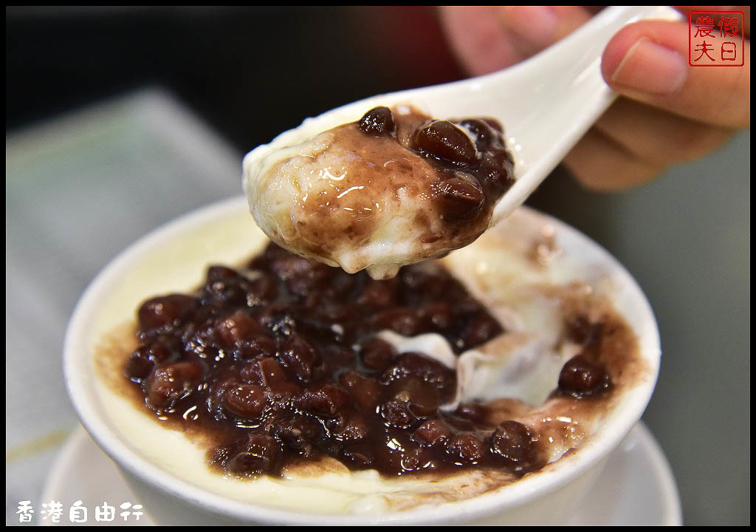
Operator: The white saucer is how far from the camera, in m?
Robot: Depth: 0.210 metres.
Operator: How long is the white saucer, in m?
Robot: Somewhere around 0.131 metres.
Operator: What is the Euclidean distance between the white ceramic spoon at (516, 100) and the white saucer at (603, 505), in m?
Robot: The distance is about 0.085 metres.
